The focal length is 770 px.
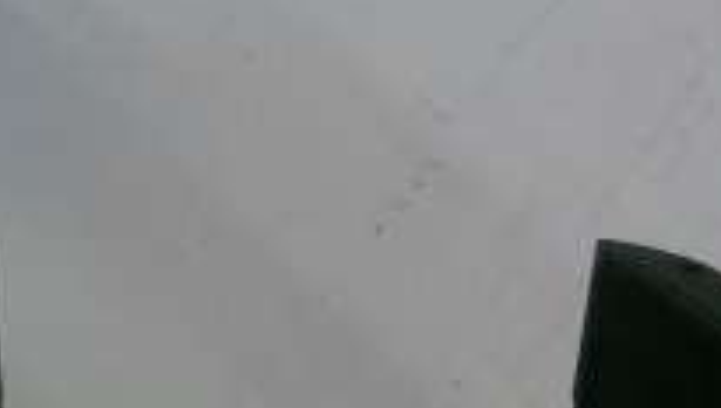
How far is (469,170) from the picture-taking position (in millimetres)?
269

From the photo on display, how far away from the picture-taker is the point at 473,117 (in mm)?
273

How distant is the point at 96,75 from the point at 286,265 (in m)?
0.092

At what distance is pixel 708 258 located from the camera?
0.911 ft

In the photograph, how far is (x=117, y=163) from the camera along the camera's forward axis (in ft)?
0.817

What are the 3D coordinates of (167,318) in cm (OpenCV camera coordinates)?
(-6.3, 3.7, 24.3)

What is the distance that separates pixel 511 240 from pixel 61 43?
16.7 centimetres

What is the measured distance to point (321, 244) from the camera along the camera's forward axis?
25.6 cm

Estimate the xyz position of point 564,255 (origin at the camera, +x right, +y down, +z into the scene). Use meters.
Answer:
(0.066, 0.017, 0.269)

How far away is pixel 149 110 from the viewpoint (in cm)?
25.4

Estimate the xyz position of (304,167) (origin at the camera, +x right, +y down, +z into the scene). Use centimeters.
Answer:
(-2.0, -1.2, 26.0)

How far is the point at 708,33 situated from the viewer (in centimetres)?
29.3

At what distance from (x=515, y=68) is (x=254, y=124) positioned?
0.092 meters

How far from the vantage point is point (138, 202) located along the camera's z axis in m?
0.248

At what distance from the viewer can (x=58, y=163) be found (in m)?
0.246

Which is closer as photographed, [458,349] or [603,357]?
[603,357]

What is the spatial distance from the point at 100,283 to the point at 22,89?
0.072 meters

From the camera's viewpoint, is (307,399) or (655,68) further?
(655,68)

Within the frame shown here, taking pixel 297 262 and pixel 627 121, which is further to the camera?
pixel 627 121

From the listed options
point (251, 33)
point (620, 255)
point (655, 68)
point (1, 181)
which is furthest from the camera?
point (655, 68)

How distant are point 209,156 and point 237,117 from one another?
1.7 cm

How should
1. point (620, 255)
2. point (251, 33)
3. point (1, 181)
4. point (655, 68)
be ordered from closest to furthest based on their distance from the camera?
point (620, 255)
point (1, 181)
point (251, 33)
point (655, 68)

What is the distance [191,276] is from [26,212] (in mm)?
60
